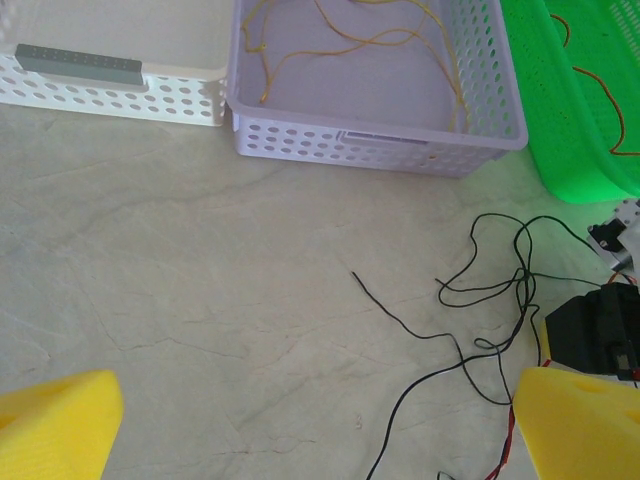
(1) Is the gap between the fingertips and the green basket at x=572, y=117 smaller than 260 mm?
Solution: nope
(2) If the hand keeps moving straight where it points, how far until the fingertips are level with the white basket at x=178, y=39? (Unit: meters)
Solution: about 0.365 m
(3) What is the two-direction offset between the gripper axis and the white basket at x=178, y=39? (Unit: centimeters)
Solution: left 13.4 cm; up 8.3 cm
